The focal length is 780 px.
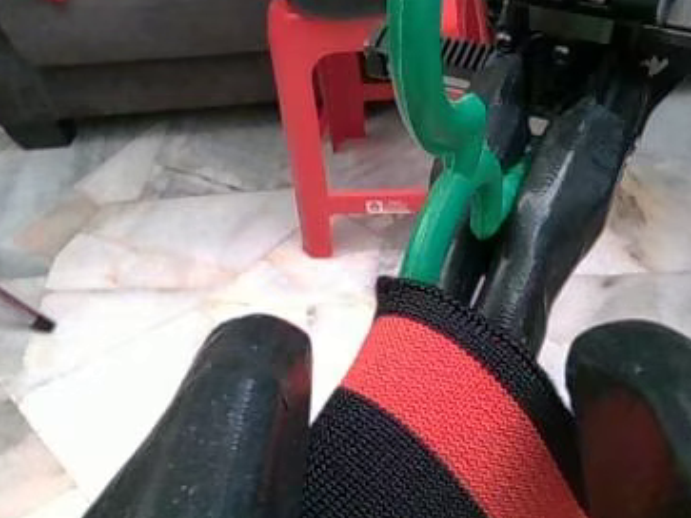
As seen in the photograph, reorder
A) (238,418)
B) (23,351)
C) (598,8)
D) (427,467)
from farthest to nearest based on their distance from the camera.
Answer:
(23,351)
(598,8)
(427,467)
(238,418)

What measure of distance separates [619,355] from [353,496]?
3.9cm

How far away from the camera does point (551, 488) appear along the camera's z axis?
103 millimetres

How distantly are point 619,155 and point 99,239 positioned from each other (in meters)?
1.311

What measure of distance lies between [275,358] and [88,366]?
117.9 centimetres

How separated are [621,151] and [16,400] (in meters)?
1.165

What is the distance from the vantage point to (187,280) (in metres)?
1.277

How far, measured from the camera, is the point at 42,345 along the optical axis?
4.041ft

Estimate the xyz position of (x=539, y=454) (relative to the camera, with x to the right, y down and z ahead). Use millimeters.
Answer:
(27, 27, 103)

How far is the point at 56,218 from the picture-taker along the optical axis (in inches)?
57.04

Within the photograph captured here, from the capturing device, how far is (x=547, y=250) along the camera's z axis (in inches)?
5.87

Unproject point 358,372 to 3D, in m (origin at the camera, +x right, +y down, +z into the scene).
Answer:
(0.002, 0.017, 0.112)

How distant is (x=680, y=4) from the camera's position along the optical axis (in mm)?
174

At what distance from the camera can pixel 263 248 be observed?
1305mm

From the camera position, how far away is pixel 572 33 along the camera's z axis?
7.19 inches

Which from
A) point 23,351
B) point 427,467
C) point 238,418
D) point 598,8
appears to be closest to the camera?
point 238,418

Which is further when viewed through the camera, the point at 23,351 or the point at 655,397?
the point at 23,351

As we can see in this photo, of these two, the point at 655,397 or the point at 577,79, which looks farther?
the point at 577,79

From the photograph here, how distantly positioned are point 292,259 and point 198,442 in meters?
1.214

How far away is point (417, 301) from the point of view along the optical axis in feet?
0.373

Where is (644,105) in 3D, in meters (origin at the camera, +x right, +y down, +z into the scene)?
(0.073, -0.037, 0.185)

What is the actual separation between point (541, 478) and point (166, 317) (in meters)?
1.168

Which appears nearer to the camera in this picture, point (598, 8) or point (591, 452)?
point (591, 452)
